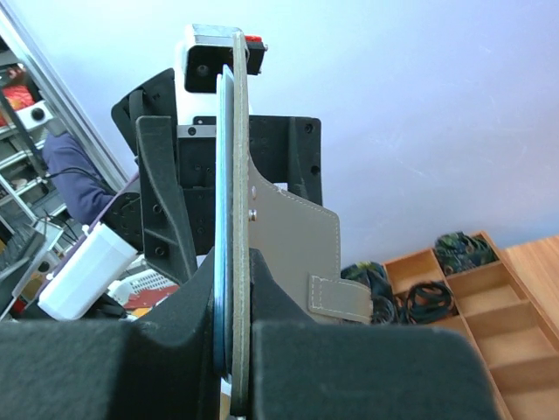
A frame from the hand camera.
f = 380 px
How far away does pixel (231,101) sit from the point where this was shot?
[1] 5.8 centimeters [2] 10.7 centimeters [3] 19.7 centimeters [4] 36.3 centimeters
2
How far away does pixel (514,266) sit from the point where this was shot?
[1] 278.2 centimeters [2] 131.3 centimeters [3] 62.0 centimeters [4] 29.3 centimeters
3
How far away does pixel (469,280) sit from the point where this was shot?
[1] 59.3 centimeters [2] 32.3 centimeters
1
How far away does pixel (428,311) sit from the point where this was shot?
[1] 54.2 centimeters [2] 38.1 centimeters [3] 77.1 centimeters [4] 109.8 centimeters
1
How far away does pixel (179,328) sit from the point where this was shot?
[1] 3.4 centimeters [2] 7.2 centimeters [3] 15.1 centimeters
2
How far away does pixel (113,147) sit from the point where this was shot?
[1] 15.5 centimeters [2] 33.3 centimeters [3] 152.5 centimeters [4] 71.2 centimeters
4
